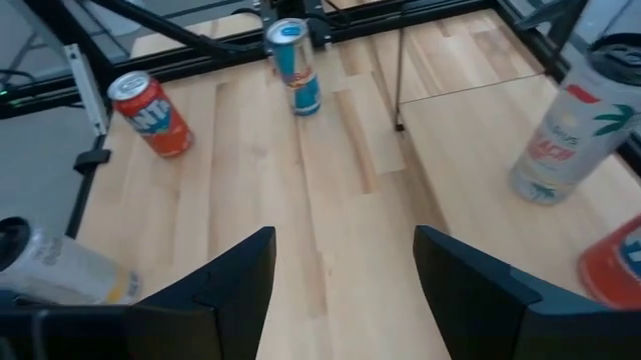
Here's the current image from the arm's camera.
If this image were spun half a turn, would the gripper appear left of the silver lid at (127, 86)?
yes
Say someone nudges the silver lid straight away from the middle of the picture. Would it slide left or right?
left
